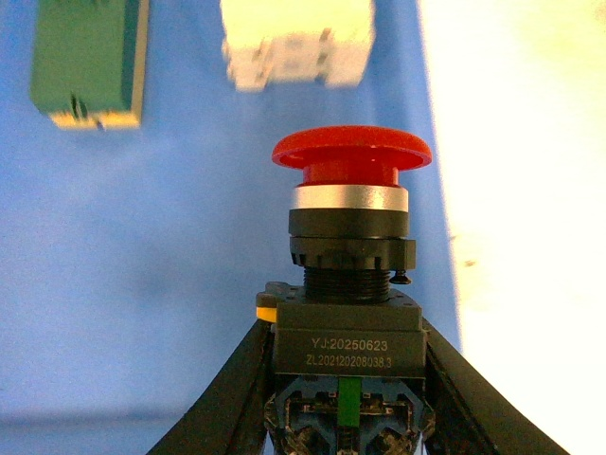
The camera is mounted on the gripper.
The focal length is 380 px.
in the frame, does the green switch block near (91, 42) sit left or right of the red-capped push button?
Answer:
Left.
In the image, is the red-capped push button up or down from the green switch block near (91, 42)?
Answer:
Down.
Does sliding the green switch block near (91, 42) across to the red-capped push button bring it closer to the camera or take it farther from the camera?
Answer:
Closer.
